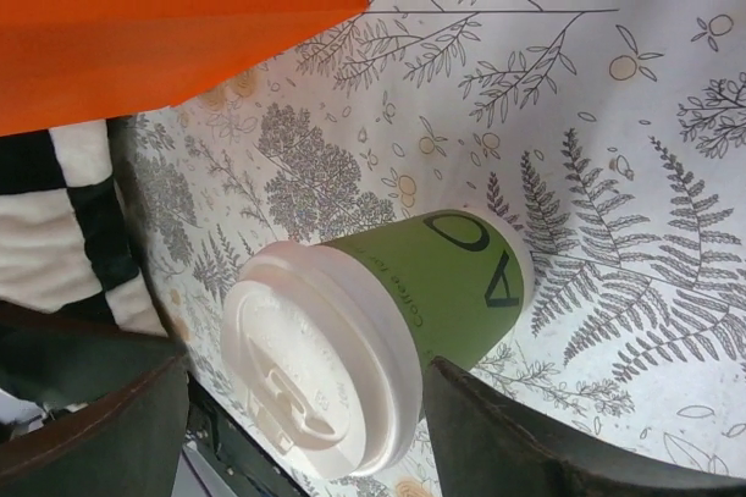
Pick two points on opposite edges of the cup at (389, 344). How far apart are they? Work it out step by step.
Physical span ≈ 12.0 cm
Opposite edges: (231, 376), (516, 320)
Span in pixels = √((516 - 231)² + (376 - 320)²) = 290 px
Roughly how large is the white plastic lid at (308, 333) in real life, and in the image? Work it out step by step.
Physical span ≈ 8.3 cm
Opposite edges: (266, 248), (377, 470)
Span in pixels = √((377 - 266)² + (470 - 248)²) = 248 px
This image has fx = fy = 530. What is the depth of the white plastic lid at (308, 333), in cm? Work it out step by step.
Depth = focal length × physical span / span in pixels = 530 × 8.3 / 248 = 17.7 cm
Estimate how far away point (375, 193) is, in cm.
28.8
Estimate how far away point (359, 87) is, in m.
0.27
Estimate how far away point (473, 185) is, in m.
0.24
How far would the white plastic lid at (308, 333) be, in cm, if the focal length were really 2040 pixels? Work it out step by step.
Depth = focal length × physical span / span in pixels = 2040 × 8.3 / 248 = 68.3 cm
